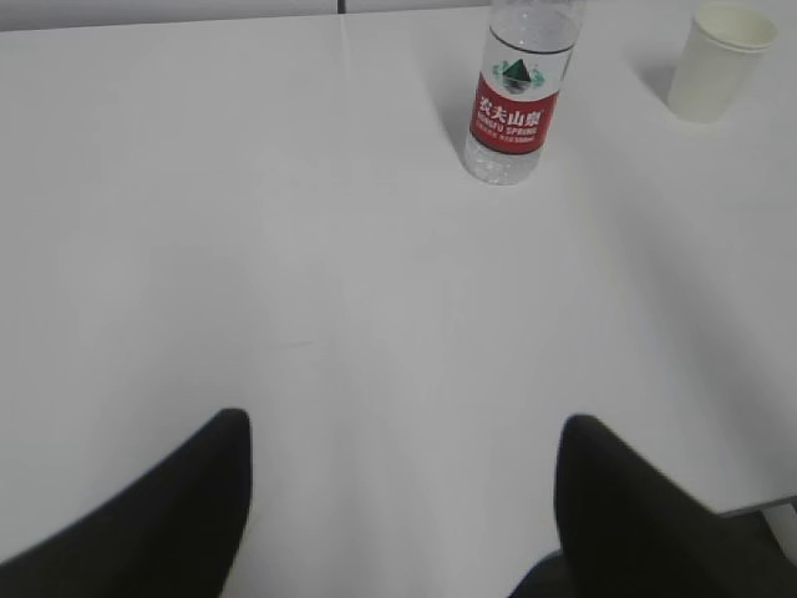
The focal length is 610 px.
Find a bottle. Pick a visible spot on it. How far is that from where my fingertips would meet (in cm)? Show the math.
Where the fingertips would meet: pixel (409, 439), depth ≈ 12.0 cm
Bottle: pixel (517, 94), depth ≈ 41.0 cm
Forward = object depth - fingertip depth = 41.0 - 12.0 = 29.0 cm
Right of the fingertips ≈ 7.7 cm
Down from the fingertips ≈ -15.5 cm
Straight-line distance = sqrt(forward^2 + right^2 + down^2) = sqrt(29.0^2 + 7.7^2 + (-15.5)^2) = 33.8 cm
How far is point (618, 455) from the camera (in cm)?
10.0
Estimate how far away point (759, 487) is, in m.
0.332
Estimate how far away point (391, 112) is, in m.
0.527
